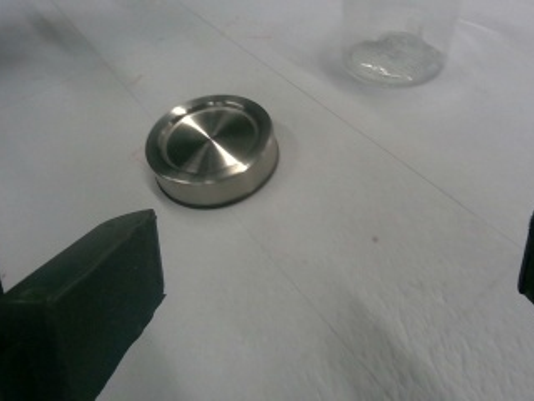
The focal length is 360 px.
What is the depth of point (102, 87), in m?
0.27
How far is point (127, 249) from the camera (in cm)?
7.1
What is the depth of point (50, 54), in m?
0.30
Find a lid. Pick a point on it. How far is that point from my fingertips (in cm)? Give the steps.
Where the fingertips would meet: pixel (335, 221), depth ≈ 11.2 cm
Lid: pixel (212, 149), depth ≈ 19.7 cm
Ahead = object depth - fingertip depth = 19.7 - 11.2 = 8.5 cm
Right of the fingertips ≈ -6.0 cm
Down from the fingertips ≈ -3.4 cm
Total distance = sqrt(ahead^2 + right^2 + down^2) = sqrt(8.5^2 + (-6.0)^2 + (-3.4)^2) = 10.9 cm
